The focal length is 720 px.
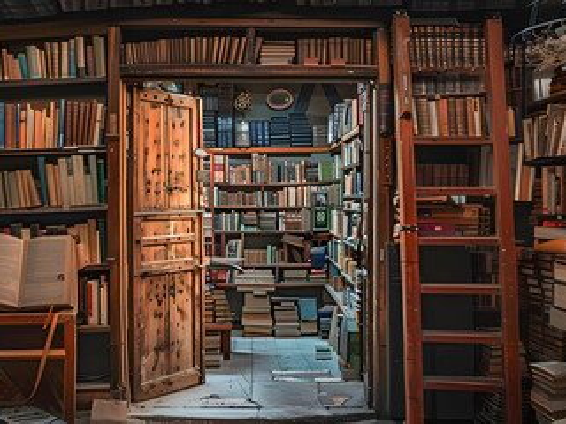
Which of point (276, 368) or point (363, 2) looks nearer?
point (363, 2)

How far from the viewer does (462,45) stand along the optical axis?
450 cm

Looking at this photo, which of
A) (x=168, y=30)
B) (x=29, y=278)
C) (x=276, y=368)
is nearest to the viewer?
(x=29, y=278)

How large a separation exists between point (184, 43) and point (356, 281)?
237 cm

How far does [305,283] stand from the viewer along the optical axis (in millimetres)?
8769

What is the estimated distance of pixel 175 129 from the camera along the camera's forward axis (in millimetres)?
5542

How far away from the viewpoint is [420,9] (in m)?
4.75

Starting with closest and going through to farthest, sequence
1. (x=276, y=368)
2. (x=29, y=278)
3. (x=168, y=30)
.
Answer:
(x=29, y=278) < (x=168, y=30) < (x=276, y=368)

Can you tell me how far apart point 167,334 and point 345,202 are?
285cm

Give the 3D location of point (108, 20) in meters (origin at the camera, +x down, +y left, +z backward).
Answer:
(-1.30, 1.18, -4.81)

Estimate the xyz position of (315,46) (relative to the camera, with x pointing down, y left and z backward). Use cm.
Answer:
(-113, -22, -495)

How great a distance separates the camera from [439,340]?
4.15 metres

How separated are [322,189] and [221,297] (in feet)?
6.05

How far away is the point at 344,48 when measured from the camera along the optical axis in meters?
4.93

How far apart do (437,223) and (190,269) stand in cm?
208

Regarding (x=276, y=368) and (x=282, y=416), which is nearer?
(x=282, y=416)

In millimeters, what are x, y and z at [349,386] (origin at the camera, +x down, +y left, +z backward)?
(1357, -508, -5681)

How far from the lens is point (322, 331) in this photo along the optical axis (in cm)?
838

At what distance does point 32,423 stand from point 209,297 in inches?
129

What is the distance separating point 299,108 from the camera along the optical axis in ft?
30.0

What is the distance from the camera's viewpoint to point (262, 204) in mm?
8903

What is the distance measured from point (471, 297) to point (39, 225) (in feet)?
9.80

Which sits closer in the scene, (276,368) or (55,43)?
(55,43)
